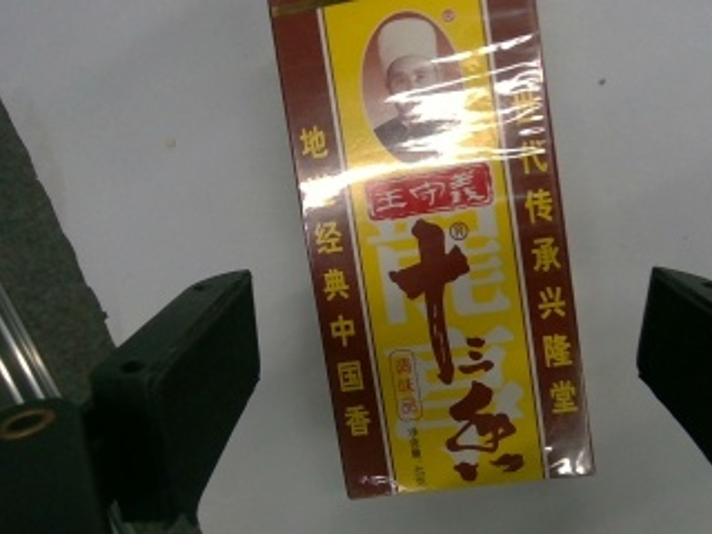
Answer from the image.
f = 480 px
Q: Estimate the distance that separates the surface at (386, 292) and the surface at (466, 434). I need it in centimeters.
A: Just about 3.8 cm.
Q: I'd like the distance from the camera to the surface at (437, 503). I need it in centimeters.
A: It's about 14.2 cm away.
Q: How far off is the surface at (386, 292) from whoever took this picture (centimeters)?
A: Its depth is about 11.1 cm.
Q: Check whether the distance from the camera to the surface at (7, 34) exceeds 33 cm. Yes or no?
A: no
